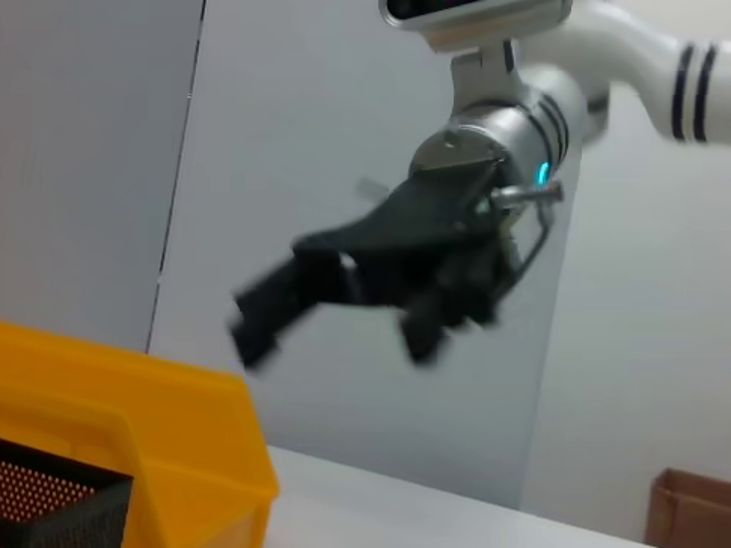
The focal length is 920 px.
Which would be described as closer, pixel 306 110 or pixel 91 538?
pixel 91 538

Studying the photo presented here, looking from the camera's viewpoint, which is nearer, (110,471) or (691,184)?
(110,471)

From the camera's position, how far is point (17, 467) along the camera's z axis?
37.2 cm

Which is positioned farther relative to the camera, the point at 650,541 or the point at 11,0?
the point at 650,541

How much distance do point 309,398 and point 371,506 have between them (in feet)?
0.701

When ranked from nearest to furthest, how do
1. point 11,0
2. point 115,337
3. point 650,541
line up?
point 11,0 → point 115,337 → point 650,541

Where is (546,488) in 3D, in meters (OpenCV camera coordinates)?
(0.559, 0.666, 2.886)

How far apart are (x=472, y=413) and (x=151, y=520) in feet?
1.904

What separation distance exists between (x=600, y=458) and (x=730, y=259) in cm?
71.7

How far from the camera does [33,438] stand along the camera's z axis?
1.417ft

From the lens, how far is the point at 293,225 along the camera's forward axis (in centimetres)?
93.9

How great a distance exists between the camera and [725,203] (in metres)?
2.789

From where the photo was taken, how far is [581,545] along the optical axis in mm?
756

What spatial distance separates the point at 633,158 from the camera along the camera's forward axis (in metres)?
2.791

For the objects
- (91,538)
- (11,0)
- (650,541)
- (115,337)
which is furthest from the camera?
(650,541)

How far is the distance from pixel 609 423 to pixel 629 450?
0.100 meters

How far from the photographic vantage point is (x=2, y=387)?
16.99 inches

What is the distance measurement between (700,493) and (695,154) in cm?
100.3

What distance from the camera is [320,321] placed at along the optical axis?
3.099 feet

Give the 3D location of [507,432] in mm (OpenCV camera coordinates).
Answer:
(145, 163, 951)

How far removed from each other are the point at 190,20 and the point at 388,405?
437mm

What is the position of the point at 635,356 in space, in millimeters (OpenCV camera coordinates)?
(823, 251, 2857)

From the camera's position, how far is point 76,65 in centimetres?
73.8
